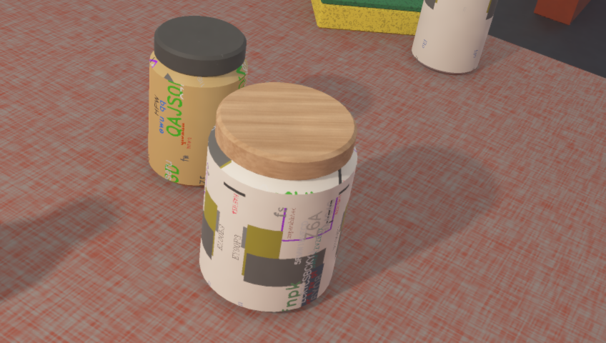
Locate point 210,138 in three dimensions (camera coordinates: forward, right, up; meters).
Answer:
(0.415, -0.051, 0.018)

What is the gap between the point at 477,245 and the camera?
1.712ft

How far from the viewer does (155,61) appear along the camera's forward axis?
0.49 m

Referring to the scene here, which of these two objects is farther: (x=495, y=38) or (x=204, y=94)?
(x=495, y=38)

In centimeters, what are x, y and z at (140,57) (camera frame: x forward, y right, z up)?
(66.4, -14.3, 10.1)

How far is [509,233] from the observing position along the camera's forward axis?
0.54 meters

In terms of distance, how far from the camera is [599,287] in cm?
50.4

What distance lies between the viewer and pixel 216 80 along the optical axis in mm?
480

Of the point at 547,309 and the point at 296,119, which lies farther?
the point at 547,309

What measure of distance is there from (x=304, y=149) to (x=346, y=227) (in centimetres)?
14.5

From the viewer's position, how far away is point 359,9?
2.458 feet

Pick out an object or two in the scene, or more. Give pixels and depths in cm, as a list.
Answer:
- jar [276,194]: 38.7 cm

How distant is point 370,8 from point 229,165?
15.93 inches

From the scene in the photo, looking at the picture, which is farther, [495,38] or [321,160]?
[495,38]

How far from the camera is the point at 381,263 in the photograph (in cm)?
49.4

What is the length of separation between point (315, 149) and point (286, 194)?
2.7 cm

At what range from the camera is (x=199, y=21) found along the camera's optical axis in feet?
1.65

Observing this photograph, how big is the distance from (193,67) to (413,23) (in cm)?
35.6
